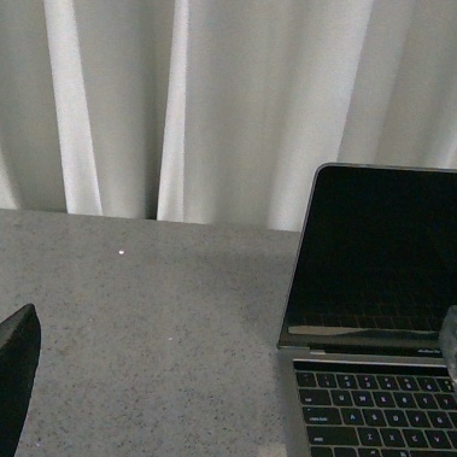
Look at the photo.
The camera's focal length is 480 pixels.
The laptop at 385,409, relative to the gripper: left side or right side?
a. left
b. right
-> b.
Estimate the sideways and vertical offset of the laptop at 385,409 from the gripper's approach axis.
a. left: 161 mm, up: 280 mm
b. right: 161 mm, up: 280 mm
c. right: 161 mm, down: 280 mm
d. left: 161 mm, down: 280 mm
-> c.
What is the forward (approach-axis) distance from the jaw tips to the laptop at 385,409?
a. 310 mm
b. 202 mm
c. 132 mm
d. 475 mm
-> b.
